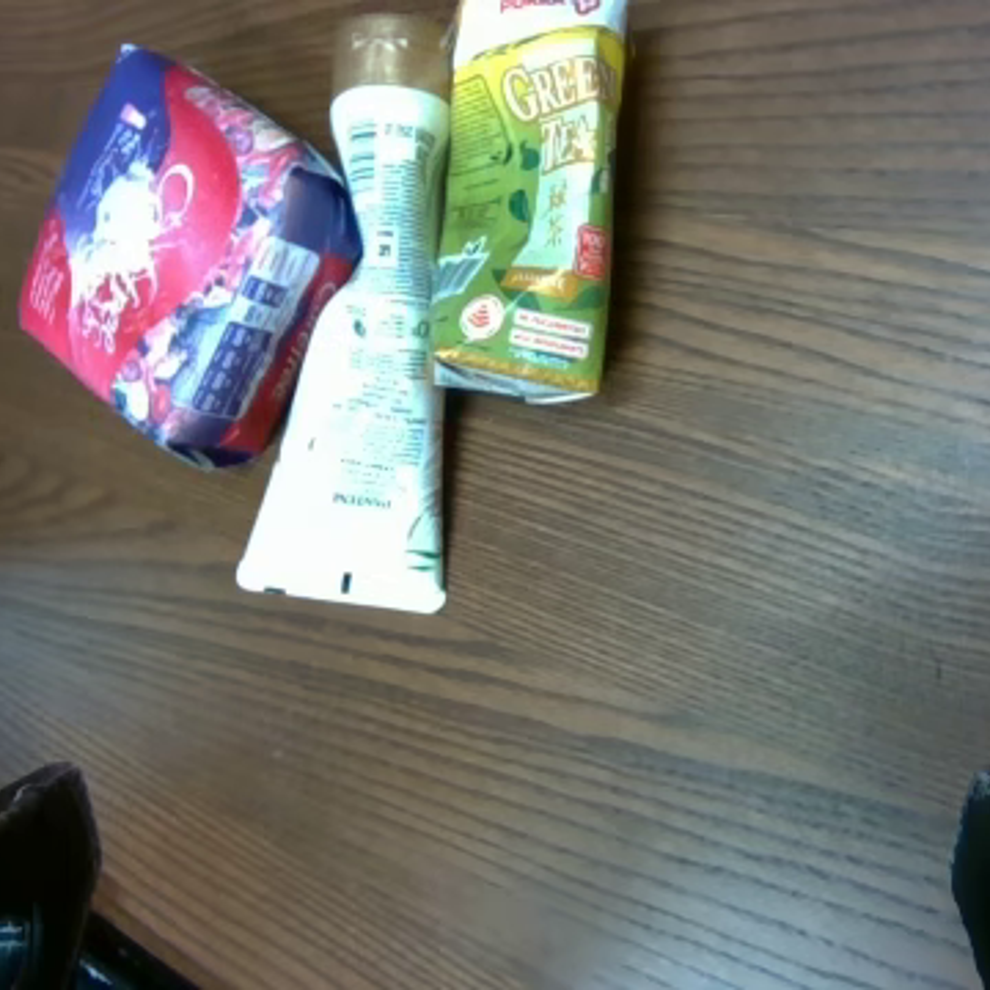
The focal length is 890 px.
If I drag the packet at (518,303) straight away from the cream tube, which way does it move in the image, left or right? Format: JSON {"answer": "right"}
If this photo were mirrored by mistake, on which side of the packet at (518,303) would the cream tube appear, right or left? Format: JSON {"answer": "right"}
